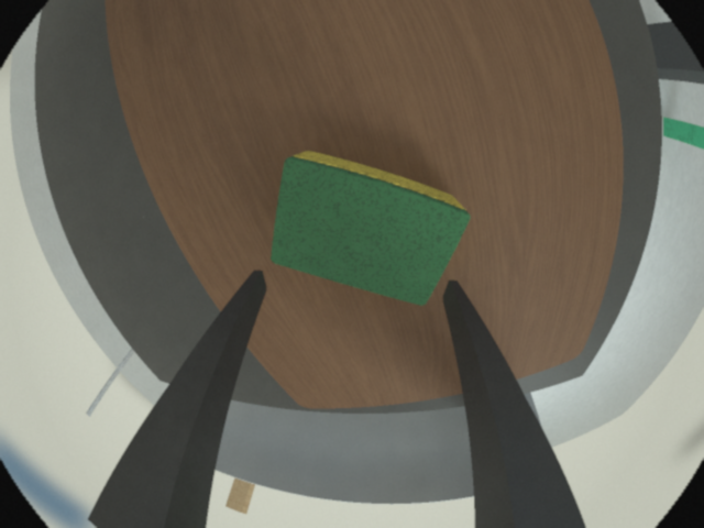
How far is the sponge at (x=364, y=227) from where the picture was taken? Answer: 5.3 inches
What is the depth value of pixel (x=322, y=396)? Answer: 11.9 inches
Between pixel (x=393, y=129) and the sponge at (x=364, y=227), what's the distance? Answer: 2.6 inches
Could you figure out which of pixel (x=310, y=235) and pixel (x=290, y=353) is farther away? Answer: pixel (x=290, y=353)
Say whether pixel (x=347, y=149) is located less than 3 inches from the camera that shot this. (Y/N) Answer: N
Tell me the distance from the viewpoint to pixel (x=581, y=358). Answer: 9.0 inches
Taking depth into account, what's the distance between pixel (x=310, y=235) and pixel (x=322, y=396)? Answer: 10.0 inches
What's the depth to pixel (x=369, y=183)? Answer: 4.8 inches
